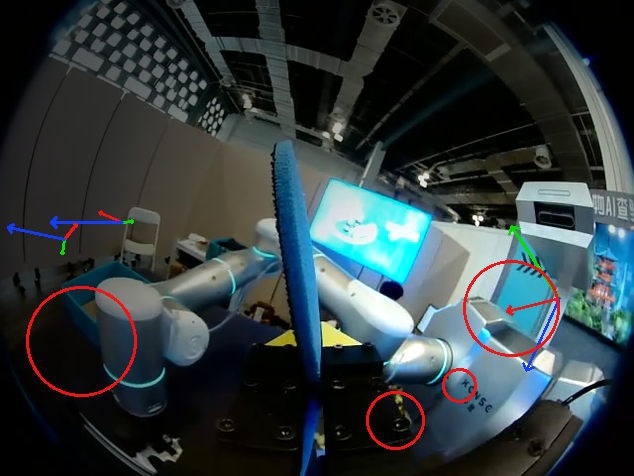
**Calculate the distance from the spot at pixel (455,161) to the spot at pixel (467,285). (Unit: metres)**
~5.11 metres.

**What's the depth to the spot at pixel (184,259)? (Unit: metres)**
~1.76 metres.

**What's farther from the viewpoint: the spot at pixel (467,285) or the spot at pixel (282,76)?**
The spot at pixel (282,76).

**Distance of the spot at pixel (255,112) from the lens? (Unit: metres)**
~7.01 metres.

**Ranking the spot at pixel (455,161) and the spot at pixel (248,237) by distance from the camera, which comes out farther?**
The spot at pixel (455,161).

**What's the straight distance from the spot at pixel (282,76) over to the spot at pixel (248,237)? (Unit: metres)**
~4.76 metres.

